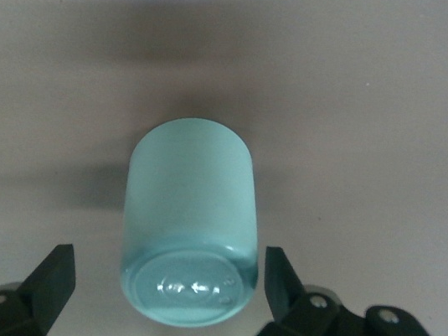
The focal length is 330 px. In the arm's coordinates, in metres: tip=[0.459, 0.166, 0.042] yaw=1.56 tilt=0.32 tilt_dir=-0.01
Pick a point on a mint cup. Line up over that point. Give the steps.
Mint cup: at (189, 276)
Going straight down, the gripper lands at: (173, 254)
Offset right in the image ≈ 0.008 m
Offset up in the image ≈ 0.022 m, after correcting for the viewing angle (in raw pixels, the point is below the landing spot)
Image right, in the arm's axes = (cos(yaw), sin(yaw)) = (cos(1.56), sin(1.56)) = (0.011, 1.000)
Image up, in the arm's axes = (-sin(yaw), cos(yaw)) = (-1.000, 0.011)
Move = offset right × image right + offset up × image up = 0.008 × (0.011, 1.000) + 0.022 × (-1.000, 0.011) = (-0.022, 0.008) m
Goal = tip + move = (0.459, 0.166) + (-0.022, 0.008) = (0.437, 0.174) m
Distance to move = √((-0.022)² + 0.008²) = 0.023 m
Lined up already (within 0.02 m)? 0.023 ≥ 0.02, so no
